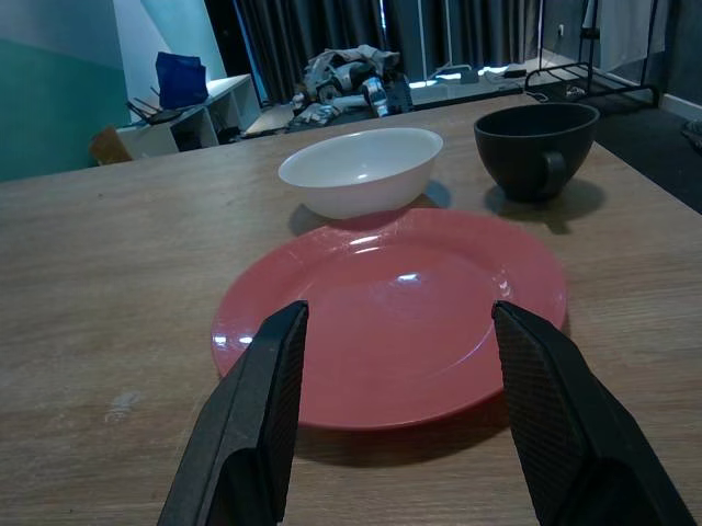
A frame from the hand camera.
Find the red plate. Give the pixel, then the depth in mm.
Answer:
<395, 312>, 277 mm
